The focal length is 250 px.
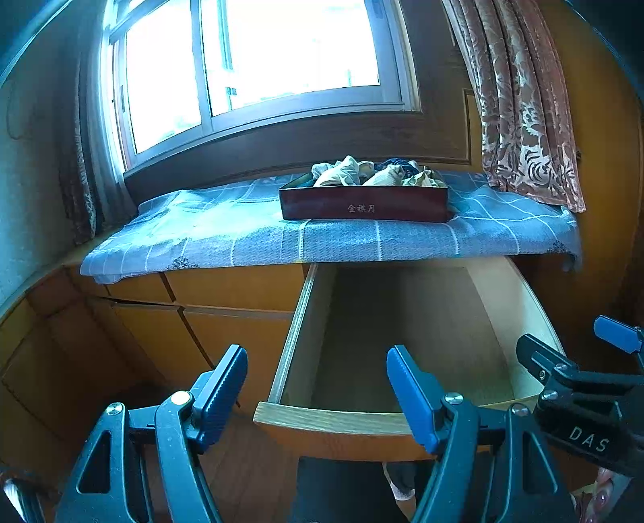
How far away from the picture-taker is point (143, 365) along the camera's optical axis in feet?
2.571

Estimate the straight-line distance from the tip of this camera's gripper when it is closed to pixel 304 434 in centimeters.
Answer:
8.6

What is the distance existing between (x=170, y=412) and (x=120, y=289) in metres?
0.710

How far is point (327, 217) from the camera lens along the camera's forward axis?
376 mm

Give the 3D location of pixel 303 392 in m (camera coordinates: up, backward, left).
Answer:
(-0.128, -0.256, 0.016)

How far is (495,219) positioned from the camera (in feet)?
1.028

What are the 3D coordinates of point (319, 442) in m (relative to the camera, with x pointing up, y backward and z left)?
(-0.129, -0.163, -0.002)

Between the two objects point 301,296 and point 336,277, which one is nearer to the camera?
point 301,296

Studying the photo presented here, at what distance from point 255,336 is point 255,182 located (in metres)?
0.449

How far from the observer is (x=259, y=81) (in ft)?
2.125

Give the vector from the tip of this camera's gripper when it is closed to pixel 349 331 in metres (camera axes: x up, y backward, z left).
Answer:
(-0.050, -0.255, -0.052)

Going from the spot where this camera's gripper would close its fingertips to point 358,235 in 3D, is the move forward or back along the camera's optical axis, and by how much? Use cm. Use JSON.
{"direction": "forward", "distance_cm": 18.4}

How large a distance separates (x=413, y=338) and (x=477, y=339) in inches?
4.32

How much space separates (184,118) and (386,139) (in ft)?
2.686

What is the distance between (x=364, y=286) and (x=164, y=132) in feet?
3.563

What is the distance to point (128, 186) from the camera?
0.853 m

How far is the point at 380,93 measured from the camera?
1.908 ft

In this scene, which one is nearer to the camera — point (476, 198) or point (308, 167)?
point (476, 198)

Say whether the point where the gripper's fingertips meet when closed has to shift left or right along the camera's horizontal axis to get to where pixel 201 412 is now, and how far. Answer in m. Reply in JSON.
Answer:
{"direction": "left", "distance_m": 0.037}

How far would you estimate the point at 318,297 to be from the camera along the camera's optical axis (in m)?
0.333

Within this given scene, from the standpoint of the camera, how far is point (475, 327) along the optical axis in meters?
0.343

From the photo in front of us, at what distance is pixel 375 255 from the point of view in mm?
304

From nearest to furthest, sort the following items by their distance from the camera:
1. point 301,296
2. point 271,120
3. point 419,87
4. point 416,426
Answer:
point 416,426 < point 301,296 < point 419,87 < point 271,120

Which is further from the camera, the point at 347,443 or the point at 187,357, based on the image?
the point at 187,357

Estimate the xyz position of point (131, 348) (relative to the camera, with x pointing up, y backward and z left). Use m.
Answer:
(-0.270, -0.726, 0.715)

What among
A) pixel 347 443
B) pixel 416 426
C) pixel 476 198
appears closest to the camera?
pixel 416 426

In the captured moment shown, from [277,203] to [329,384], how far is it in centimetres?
37.3
